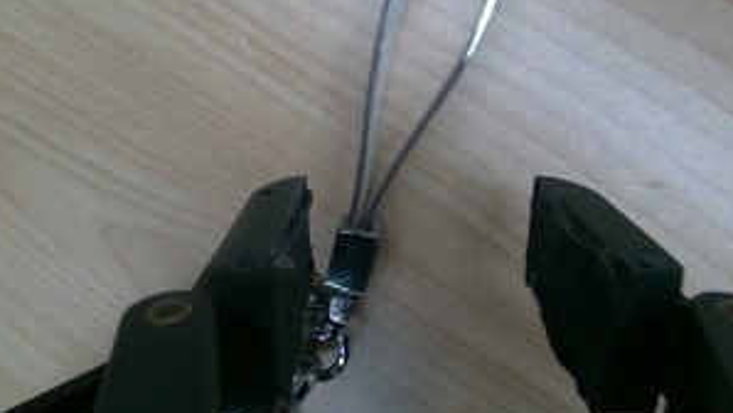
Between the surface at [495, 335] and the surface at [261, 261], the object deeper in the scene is the surface at [495, 335].
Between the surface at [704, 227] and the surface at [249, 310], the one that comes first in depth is the surface at [249, 310].
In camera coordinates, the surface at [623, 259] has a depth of 7.0 cm.
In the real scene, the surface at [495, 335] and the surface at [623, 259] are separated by 6.0 cm, point to point.
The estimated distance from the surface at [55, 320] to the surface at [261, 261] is 9.4 cm.
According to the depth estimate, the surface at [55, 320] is 13.7 cm from the camera.
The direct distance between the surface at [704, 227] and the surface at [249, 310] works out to 10.3 cm.
